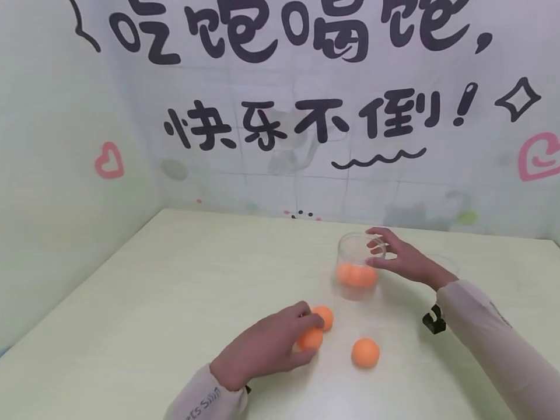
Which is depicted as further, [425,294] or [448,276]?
[425,294]

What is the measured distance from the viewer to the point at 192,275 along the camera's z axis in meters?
0.567

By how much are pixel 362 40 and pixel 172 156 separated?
486mm

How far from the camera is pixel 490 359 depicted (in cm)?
29.9

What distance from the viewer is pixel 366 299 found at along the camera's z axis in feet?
1.634

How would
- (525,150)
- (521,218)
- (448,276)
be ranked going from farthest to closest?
1. (521,218)
2. (525,150)
3. (448,276)

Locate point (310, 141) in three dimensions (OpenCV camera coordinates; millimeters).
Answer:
(65, -162, 594)

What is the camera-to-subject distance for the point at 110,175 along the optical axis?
601mm

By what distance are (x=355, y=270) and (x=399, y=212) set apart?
0.255m

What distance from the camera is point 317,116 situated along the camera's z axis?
558 mm

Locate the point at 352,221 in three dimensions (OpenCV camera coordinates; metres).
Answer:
(0.186, 0.033, 0.694)

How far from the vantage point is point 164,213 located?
2.572ft

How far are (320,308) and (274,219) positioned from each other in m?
0.334

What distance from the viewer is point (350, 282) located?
1.611 feet

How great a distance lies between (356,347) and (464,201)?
44.4 centimetres

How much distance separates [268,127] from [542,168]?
0.580 m

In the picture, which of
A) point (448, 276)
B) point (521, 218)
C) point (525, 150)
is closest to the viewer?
point (448, 276)

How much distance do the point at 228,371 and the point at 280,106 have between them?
491mm

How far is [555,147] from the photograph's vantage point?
47.6cm

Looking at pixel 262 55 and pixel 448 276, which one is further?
pixel 262 55

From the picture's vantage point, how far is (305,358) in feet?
1.214

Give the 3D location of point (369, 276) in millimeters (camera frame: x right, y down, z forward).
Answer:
(161, 133, 486)

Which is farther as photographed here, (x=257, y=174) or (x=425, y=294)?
(x=257, y=174)
